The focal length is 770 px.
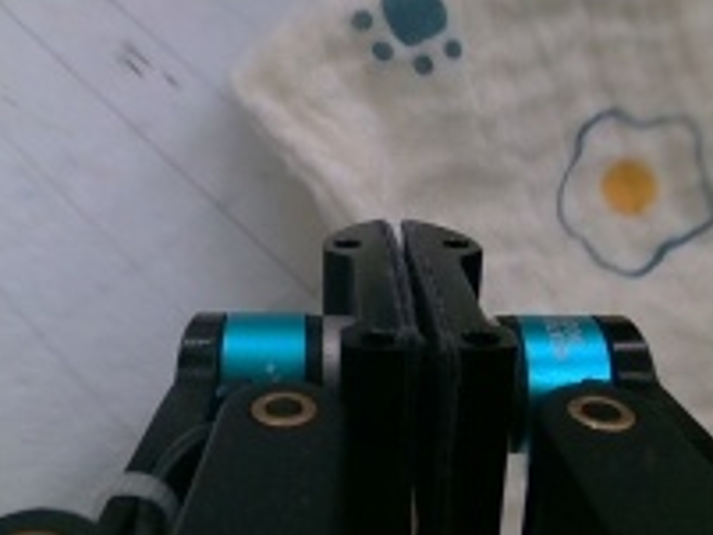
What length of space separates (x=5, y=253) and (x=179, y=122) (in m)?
0.043

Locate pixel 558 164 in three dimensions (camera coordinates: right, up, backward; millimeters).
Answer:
(38, 20, -148)

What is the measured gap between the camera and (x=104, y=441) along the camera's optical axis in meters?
0.115

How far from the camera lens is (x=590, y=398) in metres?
0.074

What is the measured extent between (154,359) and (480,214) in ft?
0.205

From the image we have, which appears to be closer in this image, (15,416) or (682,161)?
(15,416)

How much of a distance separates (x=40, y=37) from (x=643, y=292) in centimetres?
12.8

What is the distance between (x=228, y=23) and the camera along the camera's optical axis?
6.69 inches

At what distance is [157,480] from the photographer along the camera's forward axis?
0.067 meters

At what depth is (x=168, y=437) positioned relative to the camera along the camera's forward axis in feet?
0.236

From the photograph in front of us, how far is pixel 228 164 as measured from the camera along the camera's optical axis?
148mm

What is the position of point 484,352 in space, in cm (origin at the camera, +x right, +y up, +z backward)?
(1.2, -0.8, -7.5)

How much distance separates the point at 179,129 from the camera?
0.151 metres

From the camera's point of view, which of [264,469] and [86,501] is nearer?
[264,469]

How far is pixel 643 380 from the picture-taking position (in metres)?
0.079

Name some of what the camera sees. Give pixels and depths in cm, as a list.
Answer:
- cloth [633,58]: 15.3 cm

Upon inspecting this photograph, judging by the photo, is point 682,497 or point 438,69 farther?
point 438,69

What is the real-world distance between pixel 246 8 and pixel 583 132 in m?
0.080
